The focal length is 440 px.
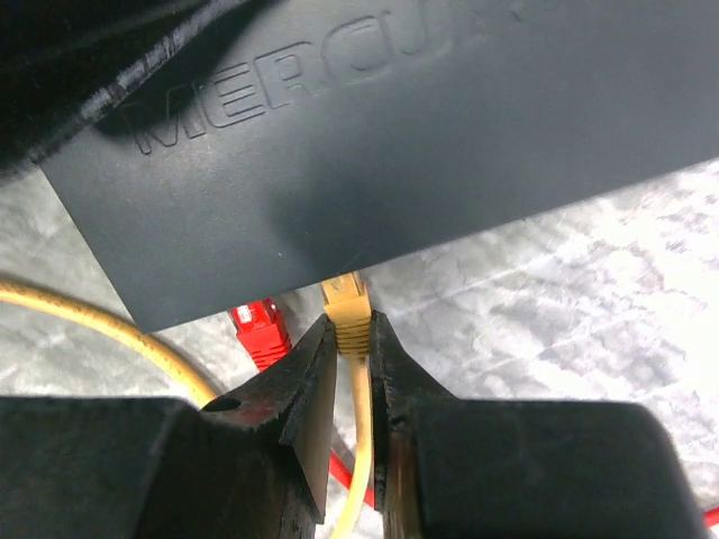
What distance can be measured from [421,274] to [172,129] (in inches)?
3.32

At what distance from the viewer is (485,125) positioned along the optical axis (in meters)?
0.103

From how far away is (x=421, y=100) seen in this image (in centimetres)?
10.0

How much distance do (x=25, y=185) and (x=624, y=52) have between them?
0.164 meters

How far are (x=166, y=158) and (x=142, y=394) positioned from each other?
0.100 m

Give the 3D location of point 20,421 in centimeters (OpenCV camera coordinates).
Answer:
(-2.6, 1.2, 3.3)

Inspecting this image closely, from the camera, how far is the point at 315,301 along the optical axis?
0.486 feet

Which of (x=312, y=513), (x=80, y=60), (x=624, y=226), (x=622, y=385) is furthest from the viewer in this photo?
(x=622, y=385)

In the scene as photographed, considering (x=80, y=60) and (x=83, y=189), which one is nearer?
(x=80, y=60)

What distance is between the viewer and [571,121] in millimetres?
103

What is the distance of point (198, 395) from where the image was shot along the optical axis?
15.4 cm

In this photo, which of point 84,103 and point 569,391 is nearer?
point 84,103

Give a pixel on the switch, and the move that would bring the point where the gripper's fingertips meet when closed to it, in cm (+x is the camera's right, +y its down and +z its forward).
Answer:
(392, 145), offset (1.1, -4.7, -4.5)

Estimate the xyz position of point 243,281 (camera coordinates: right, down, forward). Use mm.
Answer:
(-33, 4, 117)

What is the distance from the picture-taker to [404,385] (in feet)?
0.276

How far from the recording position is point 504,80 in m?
0.099

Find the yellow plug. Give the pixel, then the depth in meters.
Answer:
(351,305), 0.135 meters

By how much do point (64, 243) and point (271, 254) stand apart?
7.4 cm

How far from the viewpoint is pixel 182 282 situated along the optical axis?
4.61 inches
